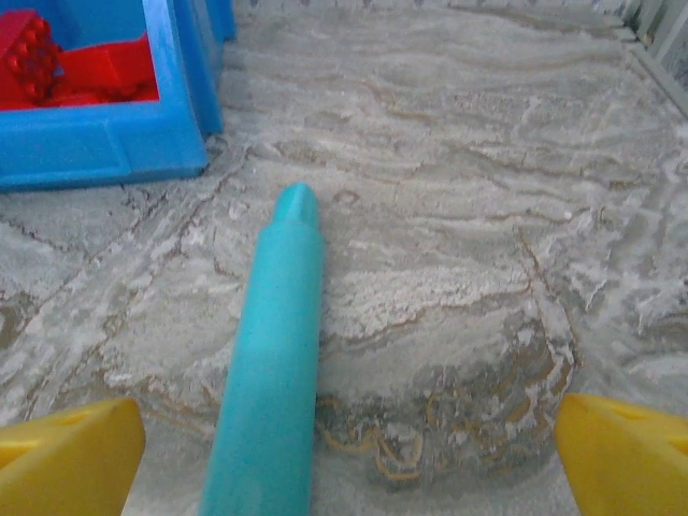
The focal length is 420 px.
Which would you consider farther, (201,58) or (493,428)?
(201,58)

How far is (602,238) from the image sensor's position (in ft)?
0.73

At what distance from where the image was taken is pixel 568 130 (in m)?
0.28

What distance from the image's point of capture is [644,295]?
201 mm

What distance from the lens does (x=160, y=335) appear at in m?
0.19

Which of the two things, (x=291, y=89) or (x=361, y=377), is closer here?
(x=361, y=377)

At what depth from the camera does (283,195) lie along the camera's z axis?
21.5cm

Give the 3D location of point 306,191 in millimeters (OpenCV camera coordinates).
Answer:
(-20, -34, 215)

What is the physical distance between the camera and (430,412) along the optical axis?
0.552 ft

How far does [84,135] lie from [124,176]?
0.122 feet

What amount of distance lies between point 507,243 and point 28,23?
12.46 inches

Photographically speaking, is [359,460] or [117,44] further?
[117,44]

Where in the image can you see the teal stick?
[270, 367]

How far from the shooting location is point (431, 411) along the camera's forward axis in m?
0.17

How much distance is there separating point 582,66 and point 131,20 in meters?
0.38

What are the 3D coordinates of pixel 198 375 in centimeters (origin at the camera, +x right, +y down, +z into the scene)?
(-6.3, 5.0, 17.9)

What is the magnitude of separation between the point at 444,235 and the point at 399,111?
117 millimetres

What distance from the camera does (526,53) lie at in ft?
1.13
